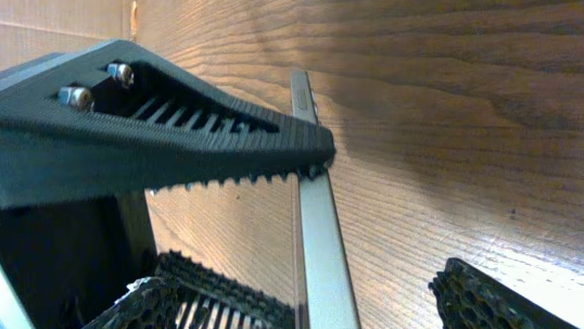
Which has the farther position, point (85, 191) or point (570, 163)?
point (570, 163)

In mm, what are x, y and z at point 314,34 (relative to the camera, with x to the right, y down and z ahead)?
(16, -92, 251)

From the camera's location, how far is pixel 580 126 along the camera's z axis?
4.93 inches

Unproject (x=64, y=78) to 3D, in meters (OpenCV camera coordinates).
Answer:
(-0.053, -0.020, 0.083)

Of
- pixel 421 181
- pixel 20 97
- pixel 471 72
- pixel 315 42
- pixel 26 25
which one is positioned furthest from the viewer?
pixel 26 25

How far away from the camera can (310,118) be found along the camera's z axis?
12.3 cm

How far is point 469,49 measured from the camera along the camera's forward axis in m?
0.158

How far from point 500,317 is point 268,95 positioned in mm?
256

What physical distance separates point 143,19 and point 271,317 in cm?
69.9

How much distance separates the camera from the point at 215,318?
0.489ft

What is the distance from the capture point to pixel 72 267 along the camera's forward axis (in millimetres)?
108

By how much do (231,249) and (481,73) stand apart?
292 mm

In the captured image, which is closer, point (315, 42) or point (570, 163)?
point (570, 163)

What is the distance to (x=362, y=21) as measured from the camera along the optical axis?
212 mm

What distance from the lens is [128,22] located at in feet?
2.412

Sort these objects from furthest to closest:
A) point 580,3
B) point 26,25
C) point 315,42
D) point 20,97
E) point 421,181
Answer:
point 26,25 → point 315,42 → point 421,181 → point 580,3 → point 20,97

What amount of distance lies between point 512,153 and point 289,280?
0.632ft

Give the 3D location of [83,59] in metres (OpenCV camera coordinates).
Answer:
(-0.055, -0.028, 0.093)

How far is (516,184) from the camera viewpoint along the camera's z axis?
143 millimetres

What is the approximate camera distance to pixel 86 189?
76 mm

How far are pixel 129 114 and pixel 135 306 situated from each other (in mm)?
53

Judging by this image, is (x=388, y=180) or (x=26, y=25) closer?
(x=388, y=180)

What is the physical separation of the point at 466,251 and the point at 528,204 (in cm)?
3.5
